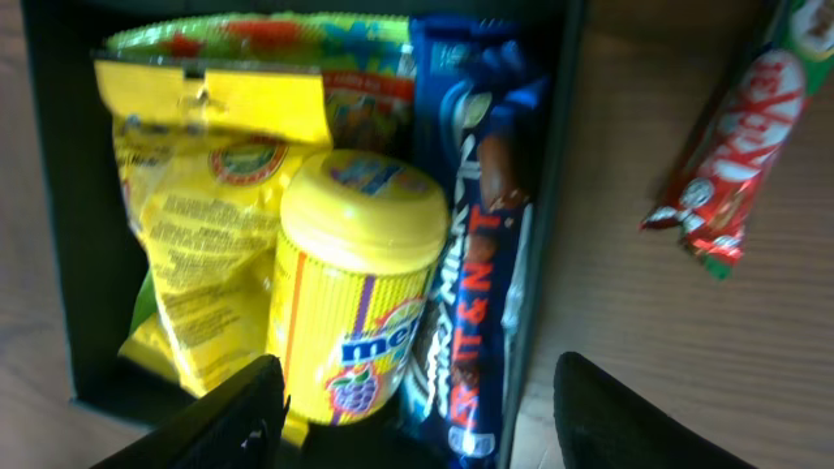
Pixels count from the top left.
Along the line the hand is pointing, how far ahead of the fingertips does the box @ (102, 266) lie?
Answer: 97 millimeters
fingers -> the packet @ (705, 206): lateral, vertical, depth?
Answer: 102 millimeters to the right, 19 millimeters up, 66 millimeters forward
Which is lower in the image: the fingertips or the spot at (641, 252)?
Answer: The fingertips
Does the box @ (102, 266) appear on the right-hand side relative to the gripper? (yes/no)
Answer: No
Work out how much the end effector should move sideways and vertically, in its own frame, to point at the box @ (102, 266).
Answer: 145 millimeters to the left, 24 millimeters down
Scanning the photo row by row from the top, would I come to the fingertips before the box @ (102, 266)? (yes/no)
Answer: No
